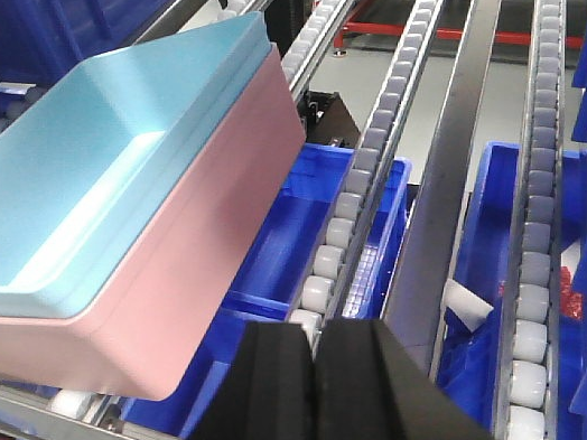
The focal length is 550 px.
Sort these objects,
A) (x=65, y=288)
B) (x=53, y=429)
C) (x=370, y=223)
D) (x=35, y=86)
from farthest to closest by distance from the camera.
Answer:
(x=35, y=86)
(x=370, y=223)
(x=53, y=429)
(x=65, y=288)

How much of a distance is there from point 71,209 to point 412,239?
0.328 metres

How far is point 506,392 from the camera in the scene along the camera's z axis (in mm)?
377

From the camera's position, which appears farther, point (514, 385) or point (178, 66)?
point (178, 66)

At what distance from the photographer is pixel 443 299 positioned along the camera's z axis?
416 mm

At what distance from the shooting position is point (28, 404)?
1.277 feet

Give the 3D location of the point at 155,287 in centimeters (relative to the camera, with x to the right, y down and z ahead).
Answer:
(-8.9, 4.3, 36.2)

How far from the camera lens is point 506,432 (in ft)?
1.173

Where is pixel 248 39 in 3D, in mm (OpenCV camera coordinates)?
(-36, -145, 446)

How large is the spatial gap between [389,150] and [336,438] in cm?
50.4

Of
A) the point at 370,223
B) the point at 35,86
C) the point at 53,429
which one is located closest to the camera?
the point at 53,429

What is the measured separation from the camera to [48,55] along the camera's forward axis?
23.61 inches

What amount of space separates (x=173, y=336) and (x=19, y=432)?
152mm

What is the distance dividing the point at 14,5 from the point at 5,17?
0.028 meters

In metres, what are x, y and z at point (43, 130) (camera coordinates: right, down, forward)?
(-0.232, -0.084, 0.526)

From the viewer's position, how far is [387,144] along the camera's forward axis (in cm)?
56.7

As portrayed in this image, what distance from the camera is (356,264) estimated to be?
0.473 meters

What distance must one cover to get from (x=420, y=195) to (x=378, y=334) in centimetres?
39.2

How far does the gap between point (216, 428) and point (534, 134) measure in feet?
1.792

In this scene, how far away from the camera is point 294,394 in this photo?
0.089m

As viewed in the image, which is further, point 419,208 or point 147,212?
point 419,208

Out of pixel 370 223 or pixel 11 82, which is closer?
pixel 370 223

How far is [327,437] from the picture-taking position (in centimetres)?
8.0
